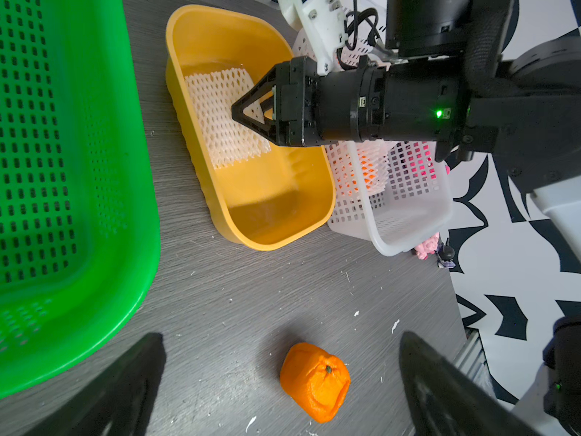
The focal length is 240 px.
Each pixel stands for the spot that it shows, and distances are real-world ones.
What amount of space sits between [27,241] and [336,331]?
1.199ft

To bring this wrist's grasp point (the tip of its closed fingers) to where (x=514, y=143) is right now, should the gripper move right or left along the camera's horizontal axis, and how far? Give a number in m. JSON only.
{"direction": "right", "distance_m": 0.137}

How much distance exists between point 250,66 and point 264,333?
0.329 metres

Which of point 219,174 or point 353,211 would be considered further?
point 353,211

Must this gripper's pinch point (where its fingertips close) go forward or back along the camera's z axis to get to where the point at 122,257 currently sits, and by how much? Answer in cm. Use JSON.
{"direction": "forward", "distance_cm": 5.6}

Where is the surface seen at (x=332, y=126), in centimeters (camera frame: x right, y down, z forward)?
(3.5, -7.4, 21.1)

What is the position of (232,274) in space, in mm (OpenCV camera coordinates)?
(-68, 61, 283)

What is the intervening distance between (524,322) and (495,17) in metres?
0.722

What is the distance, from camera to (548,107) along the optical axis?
0.440 feet

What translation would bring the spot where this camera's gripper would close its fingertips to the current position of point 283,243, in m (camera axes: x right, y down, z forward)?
(-0.002, -0.022, 0.160)

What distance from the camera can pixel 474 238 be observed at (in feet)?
2.150

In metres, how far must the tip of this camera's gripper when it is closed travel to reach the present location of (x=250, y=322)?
0.208

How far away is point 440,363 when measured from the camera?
81 millimetres

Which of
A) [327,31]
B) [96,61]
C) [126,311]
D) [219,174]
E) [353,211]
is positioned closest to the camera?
[126,311]

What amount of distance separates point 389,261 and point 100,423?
0.492 meters

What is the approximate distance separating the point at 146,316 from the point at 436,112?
0.286 m

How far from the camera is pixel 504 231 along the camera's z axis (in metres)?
0.610

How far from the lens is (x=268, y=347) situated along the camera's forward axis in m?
0.300

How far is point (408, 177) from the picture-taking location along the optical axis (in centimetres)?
48.2

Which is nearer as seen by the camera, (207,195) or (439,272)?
(207,195)

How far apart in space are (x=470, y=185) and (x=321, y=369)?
1.972ft

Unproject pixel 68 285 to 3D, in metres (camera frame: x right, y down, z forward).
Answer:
(-0.179, 0.050, 0.185)

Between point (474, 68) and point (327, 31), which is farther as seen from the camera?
point (327, 31)

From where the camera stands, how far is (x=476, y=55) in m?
0.146

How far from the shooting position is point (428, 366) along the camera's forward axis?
8.1 centimetres

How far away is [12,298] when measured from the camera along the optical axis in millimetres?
166

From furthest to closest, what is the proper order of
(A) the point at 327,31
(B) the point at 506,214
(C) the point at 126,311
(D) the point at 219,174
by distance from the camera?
(B) the point at 506,214 → (D) the point at 219,174 → (A) the point at 327,31 → (C) the point at 126,311
